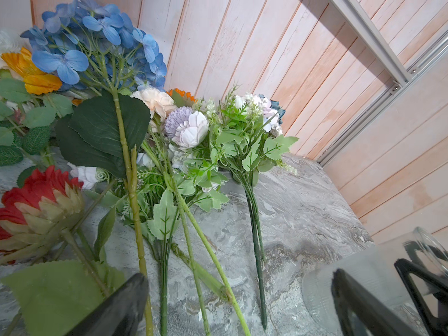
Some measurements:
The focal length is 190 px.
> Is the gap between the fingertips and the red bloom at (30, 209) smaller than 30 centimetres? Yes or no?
yes
